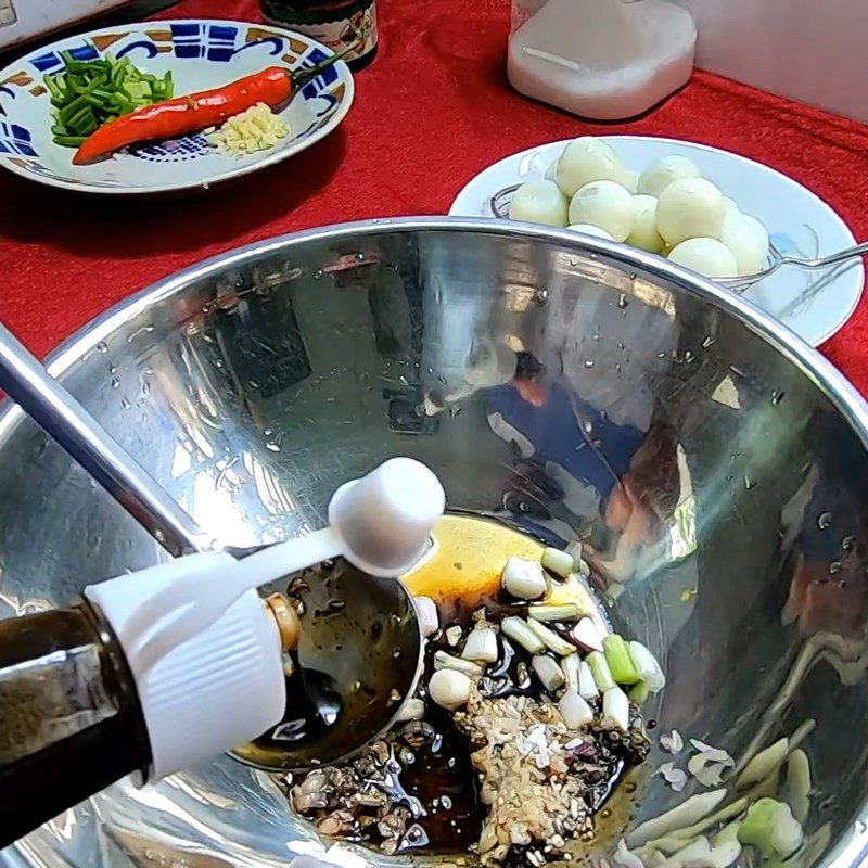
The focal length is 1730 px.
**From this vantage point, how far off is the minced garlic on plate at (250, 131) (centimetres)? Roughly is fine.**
The minced garlic on plate at (250, 131) has a depth from the camera of 74 cm.

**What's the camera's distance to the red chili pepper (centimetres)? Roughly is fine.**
The distance from the camera to the red chili pepper is 76 cm.

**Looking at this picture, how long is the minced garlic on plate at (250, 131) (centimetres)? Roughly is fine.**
Measured end to end, the minced garlic on plate at (250, 131) is approximately 3 cm.

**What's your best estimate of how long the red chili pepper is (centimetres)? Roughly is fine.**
Measured end to end, the red chili pepper is approximately 12 cm.

